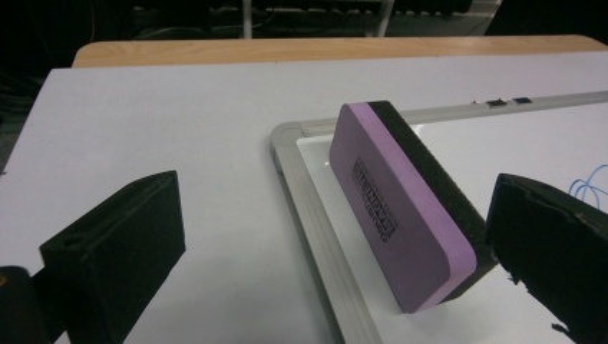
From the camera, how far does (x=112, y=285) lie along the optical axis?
0.061 m

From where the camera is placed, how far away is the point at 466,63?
364 millimetres

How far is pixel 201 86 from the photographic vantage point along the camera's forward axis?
0.272 metres

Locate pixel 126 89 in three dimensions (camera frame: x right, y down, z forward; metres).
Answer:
(-0.147, -0.069, 0.258)

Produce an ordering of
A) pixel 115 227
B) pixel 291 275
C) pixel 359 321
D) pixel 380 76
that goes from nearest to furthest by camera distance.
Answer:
pixel 115 227
pixel 359 321
pixel 291 275
pixel 380 76

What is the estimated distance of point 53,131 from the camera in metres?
0.217

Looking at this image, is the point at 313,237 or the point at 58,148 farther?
the point at 58,148

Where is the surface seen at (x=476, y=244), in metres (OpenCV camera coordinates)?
(0.068, 0.029, 0.121)

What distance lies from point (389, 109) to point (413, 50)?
10.77 inches

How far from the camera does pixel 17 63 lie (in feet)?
3.313

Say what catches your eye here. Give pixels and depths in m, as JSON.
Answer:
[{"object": "eraser", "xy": [402, 215], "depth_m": 0.140}, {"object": "bare bench", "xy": [158, 121], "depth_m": 0.236}]

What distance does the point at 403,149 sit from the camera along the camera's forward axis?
154 millimetres

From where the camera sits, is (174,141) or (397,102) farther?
(397,102)

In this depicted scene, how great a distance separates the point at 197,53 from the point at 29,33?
102.5 cm

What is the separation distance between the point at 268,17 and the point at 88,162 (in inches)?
68.69

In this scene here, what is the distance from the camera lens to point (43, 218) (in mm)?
172

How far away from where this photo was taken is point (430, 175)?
0.471 feet

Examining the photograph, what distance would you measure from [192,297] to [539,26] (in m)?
1.417
